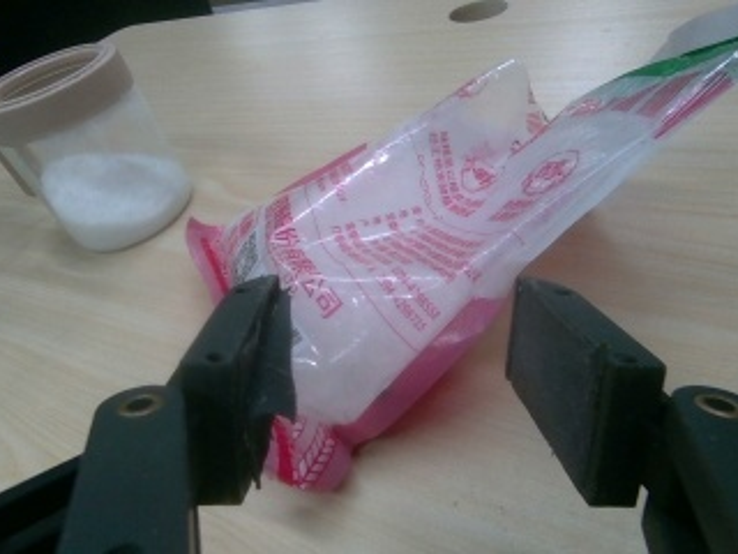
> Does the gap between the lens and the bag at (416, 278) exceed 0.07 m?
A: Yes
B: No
A
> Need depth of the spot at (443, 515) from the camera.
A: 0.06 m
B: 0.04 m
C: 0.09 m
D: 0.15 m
D
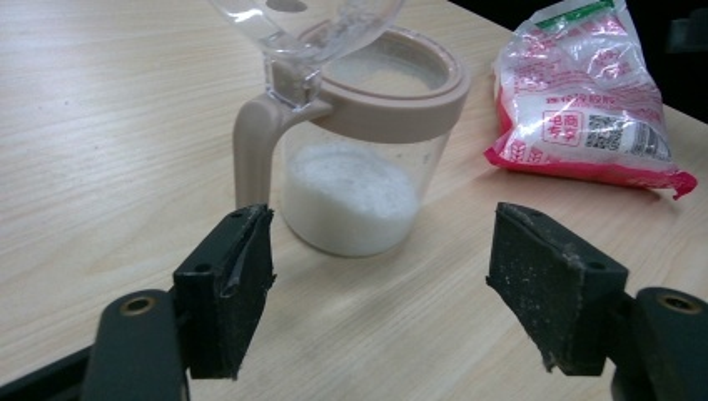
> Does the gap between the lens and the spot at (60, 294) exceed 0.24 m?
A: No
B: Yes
A
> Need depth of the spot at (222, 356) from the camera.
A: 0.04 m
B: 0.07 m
B
